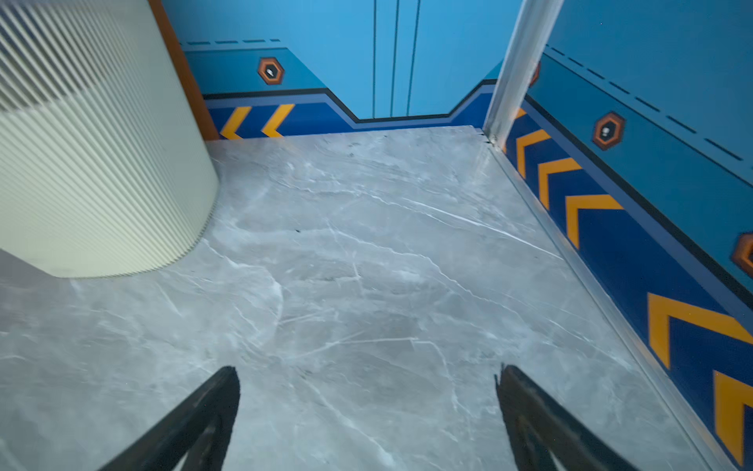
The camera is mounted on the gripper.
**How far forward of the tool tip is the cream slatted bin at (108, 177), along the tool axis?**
Estimated 18.5 cm.

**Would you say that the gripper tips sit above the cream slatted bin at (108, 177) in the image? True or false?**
False.

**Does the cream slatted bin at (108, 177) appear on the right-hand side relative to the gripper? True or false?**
false

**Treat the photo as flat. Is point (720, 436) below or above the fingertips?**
In the photo, point (720, 436) is below the fingertips.

